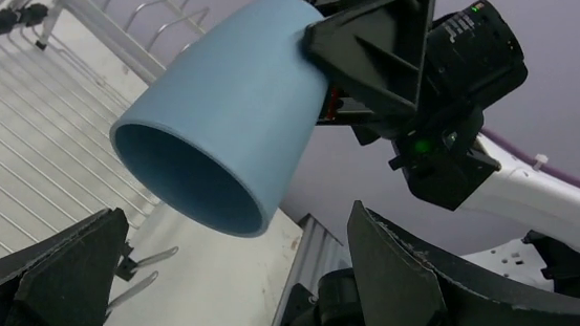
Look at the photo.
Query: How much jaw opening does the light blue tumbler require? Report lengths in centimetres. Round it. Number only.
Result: 9
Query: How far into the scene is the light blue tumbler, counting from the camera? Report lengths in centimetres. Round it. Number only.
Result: 14
